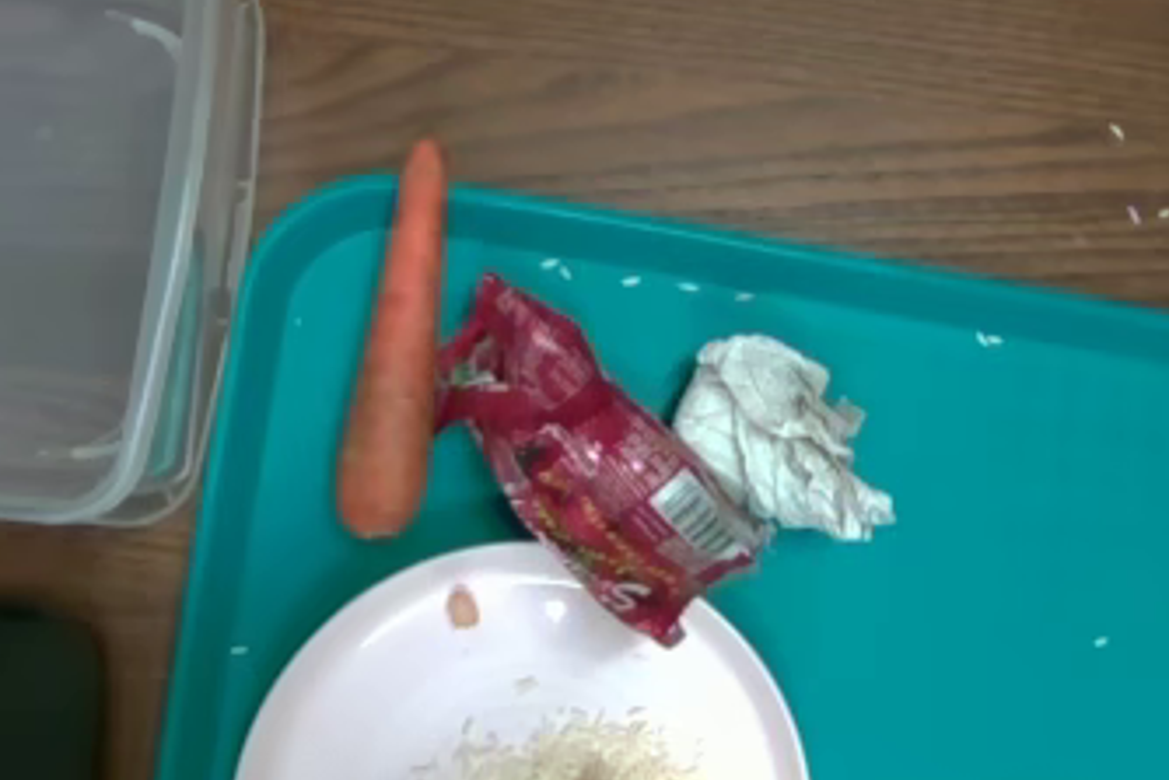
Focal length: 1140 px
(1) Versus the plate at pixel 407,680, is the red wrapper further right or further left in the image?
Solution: Right
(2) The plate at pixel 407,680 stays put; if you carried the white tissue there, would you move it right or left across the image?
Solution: Left
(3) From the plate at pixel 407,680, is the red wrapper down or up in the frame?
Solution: Up
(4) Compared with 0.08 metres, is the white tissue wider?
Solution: Nope
